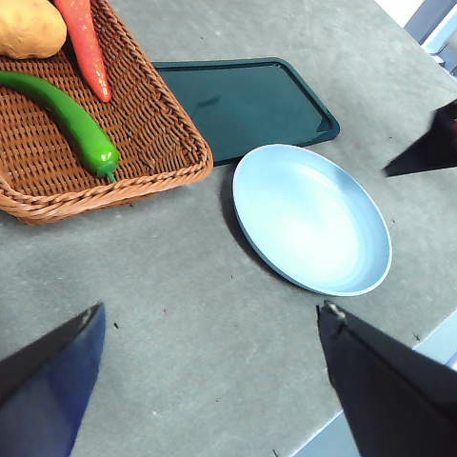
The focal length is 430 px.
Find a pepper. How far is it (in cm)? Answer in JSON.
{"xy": [59, 112], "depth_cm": 39.1}
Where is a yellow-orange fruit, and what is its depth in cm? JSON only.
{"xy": [14, 27], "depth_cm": 39.9}
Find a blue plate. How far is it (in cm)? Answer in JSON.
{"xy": [310, 218], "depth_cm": 49.7}
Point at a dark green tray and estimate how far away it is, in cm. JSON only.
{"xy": [244, 102], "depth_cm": 57.0}
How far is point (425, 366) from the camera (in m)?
0.090
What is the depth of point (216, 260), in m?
0.413
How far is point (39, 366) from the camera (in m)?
0.091
